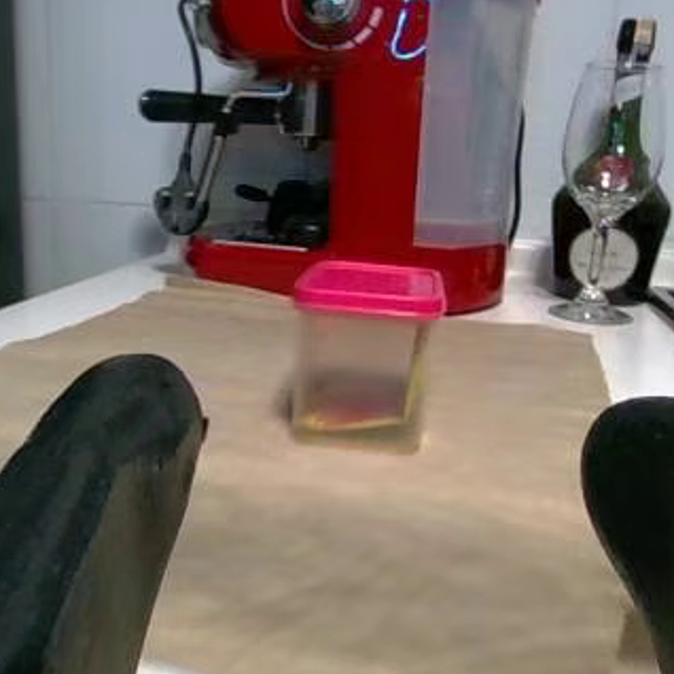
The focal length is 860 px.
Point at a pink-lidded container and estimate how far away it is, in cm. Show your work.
Pixel: (365, 348)
Opposite edges: (295, 348), (424, 355)
Apparent span = √((424 - 295)² + (355 - 348)²) = 129 px
Actual span ≈ 5.4 cm
Depth = focal length × actual span / apparent span = 860 × 5.4 / 129 = 36.0 cm
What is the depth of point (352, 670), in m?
0.33
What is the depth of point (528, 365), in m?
0.52
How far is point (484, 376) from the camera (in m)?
0.49
